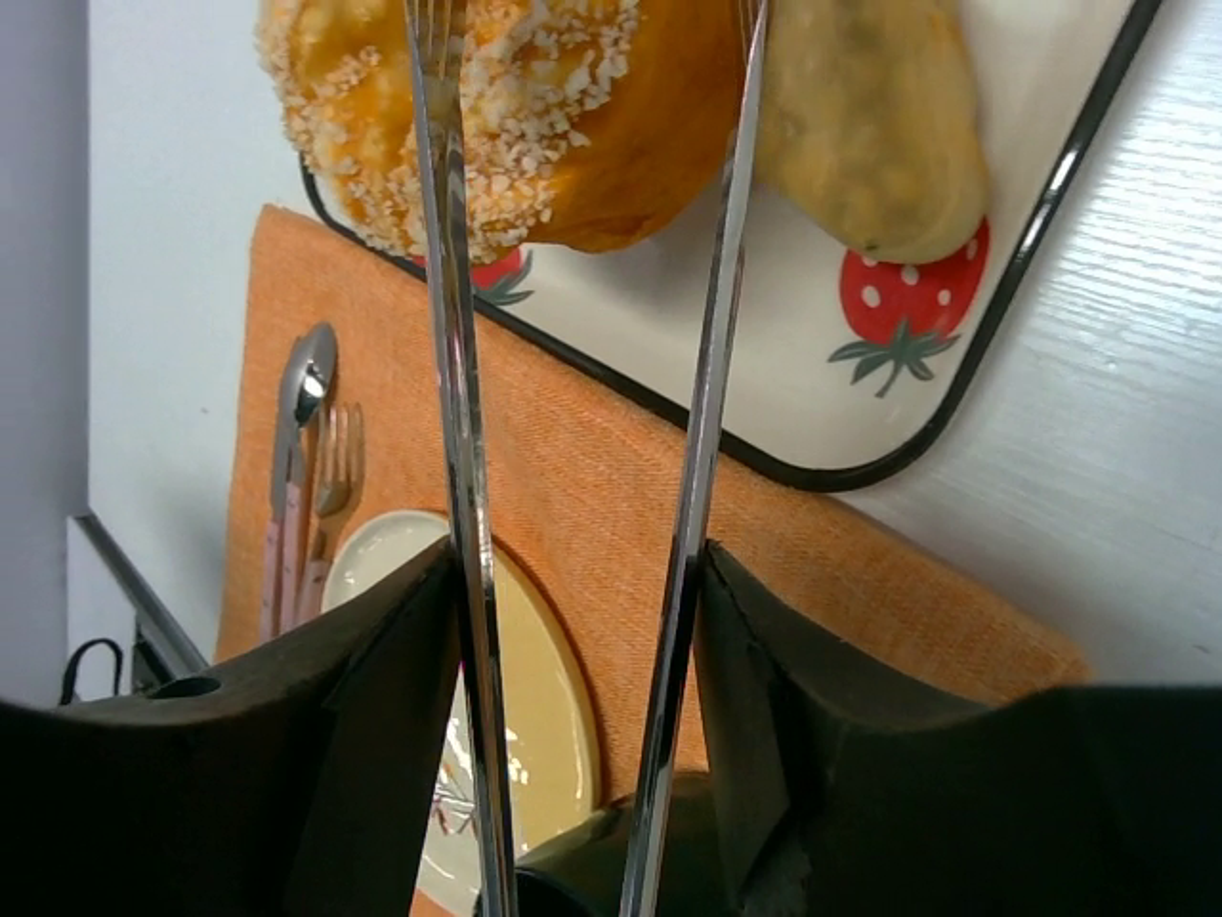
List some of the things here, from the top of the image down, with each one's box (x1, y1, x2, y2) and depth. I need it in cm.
1. yellow bread roll: [756, 0, 989, 264]; 17.4 cm
2. yellow bread roll: [258, 0, 743, 264]; 16.4 cm
3. white strawberry tray: [475, 0, 1159, 491]; 22.8 cm
4. orange cloth: [218, 206, 1088, 797]; 28.6 cm
5. spoon: [279, 323, 338, 632]; 41.8 cm
6. knife: [260, 336, 302, 644]; 44.0 cm
7. fork: [296, 403, 365, 625]; 41.6 cm
8. cream plate: [323, 510, 600, 915]; 32.1 cm
9. dark green cup: [516, 774, 733, 917]; 21.9 cm

